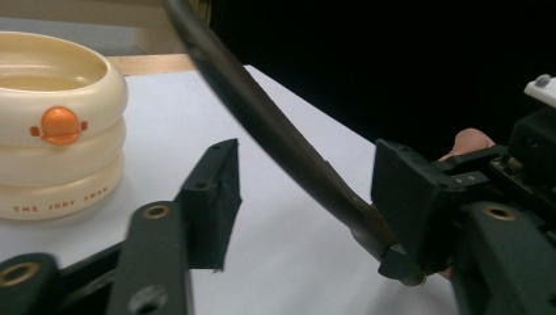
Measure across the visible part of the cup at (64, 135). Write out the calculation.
True size ≈ 12.5 cm
Opposite edges: (64, 40), (64, 215)
Size in the image = 215 - 40 = 175 px
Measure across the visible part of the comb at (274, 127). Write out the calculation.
True size ≈ 1.2 cm
Opposite edges: (257, 143), (286, 117)
Size in the image = sqrt((286 - 257)^2 + (143 - 117)^2) = 39 px
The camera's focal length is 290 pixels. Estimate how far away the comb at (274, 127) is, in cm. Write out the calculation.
Depth = focal length * true size / size in the image = 290 * 1.2 / 39 = 8.9 cm
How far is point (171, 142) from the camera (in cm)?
31.3
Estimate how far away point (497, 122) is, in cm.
91.0
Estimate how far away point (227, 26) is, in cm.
142.5
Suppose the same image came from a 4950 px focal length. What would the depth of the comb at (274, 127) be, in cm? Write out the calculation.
Depth = focal length * true size / size in the image = 4950 * 1.2 / 39 = 152.3 cm
